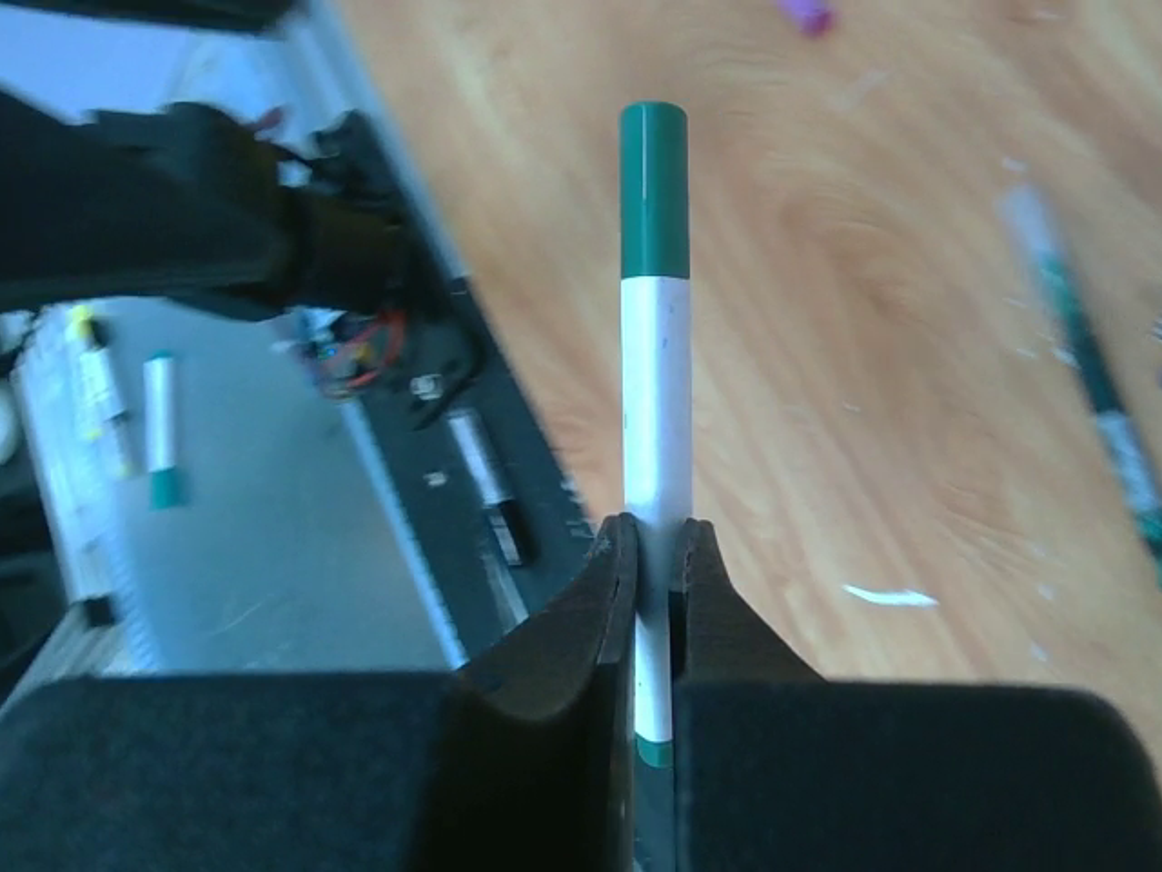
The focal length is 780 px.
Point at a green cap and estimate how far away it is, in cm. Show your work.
Position in the image: (654, 122)
Edges: (652, 102), (655, 274)
Span in the image = sqrt((655 - 652)**2 + (274 - 102)**2) = 172 px
Real span ~ 3.0 cm
Distance = focal length * real span / span in the image = 780 * 3.0 / 172 = 13.6 cm
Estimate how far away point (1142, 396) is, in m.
0.25
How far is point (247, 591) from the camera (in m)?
0.55
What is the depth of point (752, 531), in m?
0.33
